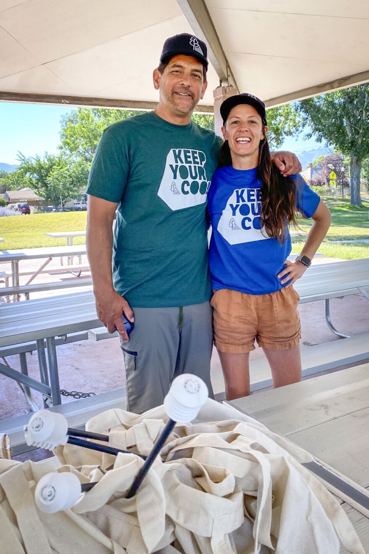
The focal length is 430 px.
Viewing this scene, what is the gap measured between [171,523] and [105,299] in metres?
1.10

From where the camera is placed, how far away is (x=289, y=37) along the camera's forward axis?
388cm

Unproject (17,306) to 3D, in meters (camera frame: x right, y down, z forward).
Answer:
(-1.10, 0.20, 2.83)

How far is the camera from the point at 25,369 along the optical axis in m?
3.27

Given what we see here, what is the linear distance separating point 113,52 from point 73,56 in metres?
0.38

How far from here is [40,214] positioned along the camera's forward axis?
565 inches

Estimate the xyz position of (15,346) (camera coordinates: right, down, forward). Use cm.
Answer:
(-126, 52, 320)

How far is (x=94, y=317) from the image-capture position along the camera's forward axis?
2469mm

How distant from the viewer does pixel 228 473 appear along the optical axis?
2.31 feet

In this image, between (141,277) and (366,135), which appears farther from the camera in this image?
(366,135)

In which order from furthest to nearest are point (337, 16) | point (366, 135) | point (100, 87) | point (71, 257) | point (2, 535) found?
1. point (366, 135)
2. point (71, 257)
3. point (100, 87)
4. point (337, 16)
5. point (2, 535)

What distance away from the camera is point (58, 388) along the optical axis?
2.61m

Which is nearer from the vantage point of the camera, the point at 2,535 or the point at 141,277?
the point at 2,535

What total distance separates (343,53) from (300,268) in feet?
10.4

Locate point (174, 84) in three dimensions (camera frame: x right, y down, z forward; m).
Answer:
(-0.04, -0.77, 1.73)

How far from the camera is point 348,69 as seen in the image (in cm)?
448

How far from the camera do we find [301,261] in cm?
194

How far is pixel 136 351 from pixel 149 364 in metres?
0.07

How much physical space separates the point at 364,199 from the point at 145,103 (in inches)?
448

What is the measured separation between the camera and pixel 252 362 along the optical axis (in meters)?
3.19

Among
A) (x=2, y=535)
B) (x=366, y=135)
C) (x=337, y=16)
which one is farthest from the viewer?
(x=366, y=135)

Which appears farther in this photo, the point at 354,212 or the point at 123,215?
the point at 354,212

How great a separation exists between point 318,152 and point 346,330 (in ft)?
36.3
